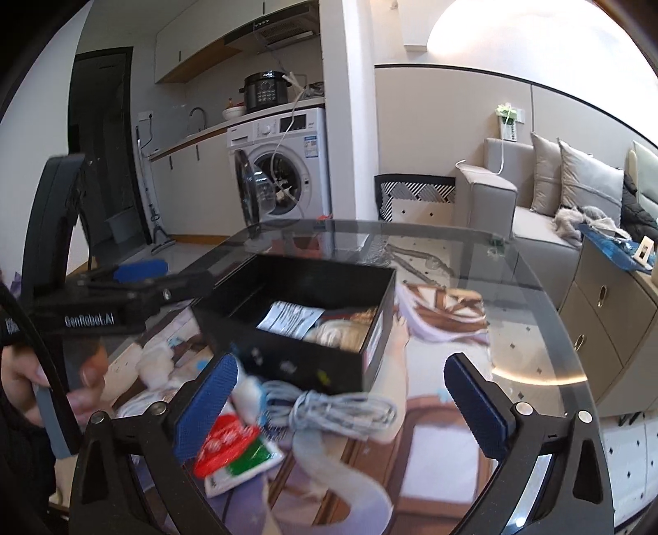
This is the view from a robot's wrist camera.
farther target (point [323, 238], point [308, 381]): Point [323, 238]
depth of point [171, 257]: 171.2 cm
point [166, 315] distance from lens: 32.6 cm
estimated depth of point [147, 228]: 181.8 cm
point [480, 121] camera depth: 113.5 cm
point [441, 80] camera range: 108.5 cm
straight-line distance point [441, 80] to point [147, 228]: 266.2 cm
